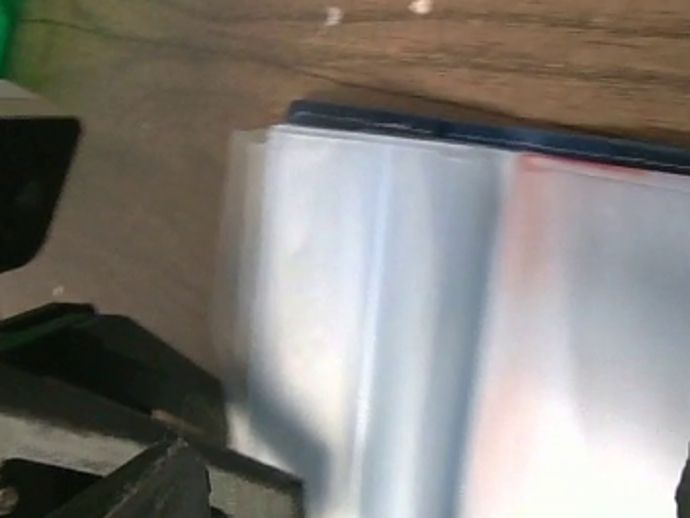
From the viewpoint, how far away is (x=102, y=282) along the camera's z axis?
0.319 m

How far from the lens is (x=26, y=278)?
0.387 metres

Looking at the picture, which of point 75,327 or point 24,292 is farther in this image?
point 24,292

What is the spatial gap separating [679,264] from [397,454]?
0.074 meters

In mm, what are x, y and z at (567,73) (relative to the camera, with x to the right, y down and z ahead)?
(44, -37, 146)

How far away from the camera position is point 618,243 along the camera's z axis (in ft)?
0.416

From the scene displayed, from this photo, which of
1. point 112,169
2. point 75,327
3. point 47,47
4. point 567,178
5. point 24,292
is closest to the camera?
point 567,178

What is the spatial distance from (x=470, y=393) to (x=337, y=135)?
6.4cm

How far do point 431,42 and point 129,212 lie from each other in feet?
0.535

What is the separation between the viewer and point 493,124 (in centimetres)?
16.0

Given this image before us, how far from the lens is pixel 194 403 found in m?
0.202

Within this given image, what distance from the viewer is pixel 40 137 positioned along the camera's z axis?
0.185 meters

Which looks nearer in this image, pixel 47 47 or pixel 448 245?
pixel 448 245

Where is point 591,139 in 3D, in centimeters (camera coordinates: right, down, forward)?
(4.7, -2.3, 14.2)

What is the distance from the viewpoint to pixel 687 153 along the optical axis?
0.127m

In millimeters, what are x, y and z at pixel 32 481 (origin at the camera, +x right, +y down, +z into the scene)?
(-68, 49, 178)

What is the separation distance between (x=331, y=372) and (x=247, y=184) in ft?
0.269

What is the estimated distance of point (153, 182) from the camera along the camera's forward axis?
11.16 inches

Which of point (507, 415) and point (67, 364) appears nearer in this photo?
point (507, 415)

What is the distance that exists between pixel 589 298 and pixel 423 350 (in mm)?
39

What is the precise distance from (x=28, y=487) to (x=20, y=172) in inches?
2.77

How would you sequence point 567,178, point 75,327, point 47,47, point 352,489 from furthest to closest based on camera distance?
1. point 47,47
2. point 75,327
3. point 352,489
4. point 567,178

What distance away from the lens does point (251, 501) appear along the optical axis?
0.169 metres
